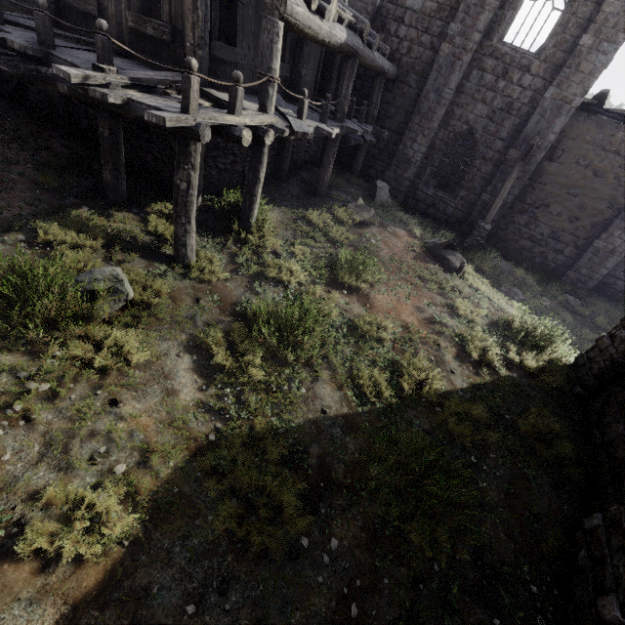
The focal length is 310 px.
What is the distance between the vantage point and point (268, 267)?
7.87 meters

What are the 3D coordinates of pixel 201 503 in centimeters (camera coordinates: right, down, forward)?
(-135, 233, 381)

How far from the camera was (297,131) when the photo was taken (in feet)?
25.0

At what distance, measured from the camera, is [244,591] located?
11.2ft

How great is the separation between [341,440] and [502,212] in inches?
589

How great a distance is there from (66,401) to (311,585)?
3.67 meters

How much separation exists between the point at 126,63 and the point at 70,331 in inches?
261

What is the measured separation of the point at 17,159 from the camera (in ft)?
24.7

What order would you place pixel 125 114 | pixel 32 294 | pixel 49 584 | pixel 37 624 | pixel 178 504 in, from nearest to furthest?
pixel 37 624
pixel 49 584
pixel 178 504
pixel 32 294
pixel 125 114

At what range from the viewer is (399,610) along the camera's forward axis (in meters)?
3.61

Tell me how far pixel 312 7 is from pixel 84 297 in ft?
26.5

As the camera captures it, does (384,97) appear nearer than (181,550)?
No

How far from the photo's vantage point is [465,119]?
14.2 m

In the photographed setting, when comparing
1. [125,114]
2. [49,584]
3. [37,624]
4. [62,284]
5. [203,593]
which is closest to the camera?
[37,624]

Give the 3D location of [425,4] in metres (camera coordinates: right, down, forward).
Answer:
(4.75, -12.97, 13.16)

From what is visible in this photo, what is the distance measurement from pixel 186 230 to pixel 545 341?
9.41 meters

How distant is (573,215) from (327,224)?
12045 mm

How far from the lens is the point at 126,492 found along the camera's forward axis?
351cm

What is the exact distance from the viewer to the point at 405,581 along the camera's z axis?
3932 millimetres

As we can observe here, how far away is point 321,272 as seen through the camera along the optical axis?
8375 millimetres

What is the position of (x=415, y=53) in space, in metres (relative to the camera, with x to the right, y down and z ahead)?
(4.60, -11.58, 13.95)

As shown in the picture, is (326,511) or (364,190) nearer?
(326,511)
